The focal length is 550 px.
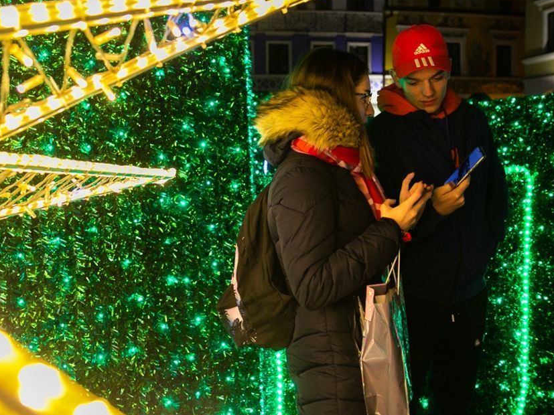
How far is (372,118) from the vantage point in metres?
2.43

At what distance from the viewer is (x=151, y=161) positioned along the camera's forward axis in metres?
2.84

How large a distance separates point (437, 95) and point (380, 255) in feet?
3.34

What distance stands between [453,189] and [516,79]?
2679 cm

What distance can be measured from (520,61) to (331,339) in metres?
28.1

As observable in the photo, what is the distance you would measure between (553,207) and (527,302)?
2.30 ft

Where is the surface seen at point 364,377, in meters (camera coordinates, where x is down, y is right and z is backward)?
(0.57, 0.29, -1.91)

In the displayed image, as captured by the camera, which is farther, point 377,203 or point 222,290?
point 222,290

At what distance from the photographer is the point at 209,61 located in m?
2.97

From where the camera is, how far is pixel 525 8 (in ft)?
78.8

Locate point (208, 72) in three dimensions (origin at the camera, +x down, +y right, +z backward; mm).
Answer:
(-740, -375, -2968)

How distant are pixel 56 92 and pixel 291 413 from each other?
3046mm

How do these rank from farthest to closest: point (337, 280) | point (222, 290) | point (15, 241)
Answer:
1. point (222, 290)
2. point (15, 241)
3. point (337, 280)

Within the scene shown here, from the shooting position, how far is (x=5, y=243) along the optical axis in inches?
102

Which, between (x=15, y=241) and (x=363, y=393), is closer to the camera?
(x=363, y=393)

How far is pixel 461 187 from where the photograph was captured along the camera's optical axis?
7.49 ft

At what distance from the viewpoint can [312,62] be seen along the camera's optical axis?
2.05 m

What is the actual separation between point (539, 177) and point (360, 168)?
2.50m

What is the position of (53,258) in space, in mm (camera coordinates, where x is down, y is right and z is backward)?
(256, -1117, -2686)

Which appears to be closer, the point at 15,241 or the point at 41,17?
the point at 41,17

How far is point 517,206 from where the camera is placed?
158 inches

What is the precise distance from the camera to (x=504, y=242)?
3.98 m

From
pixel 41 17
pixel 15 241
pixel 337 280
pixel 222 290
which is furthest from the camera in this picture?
pixel 222 290
